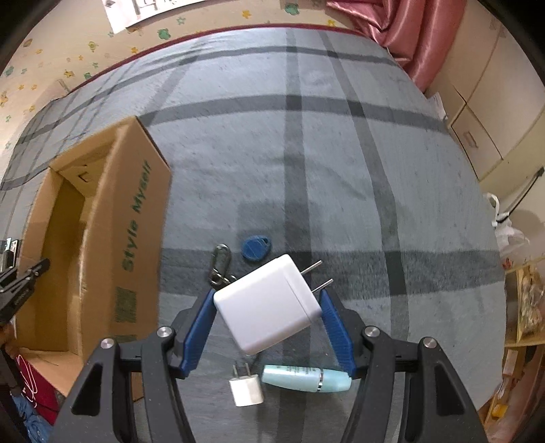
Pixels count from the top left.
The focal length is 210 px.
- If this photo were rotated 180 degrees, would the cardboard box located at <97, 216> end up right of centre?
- Yes.
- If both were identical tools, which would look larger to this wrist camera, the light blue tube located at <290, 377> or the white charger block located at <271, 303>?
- The white charger block.
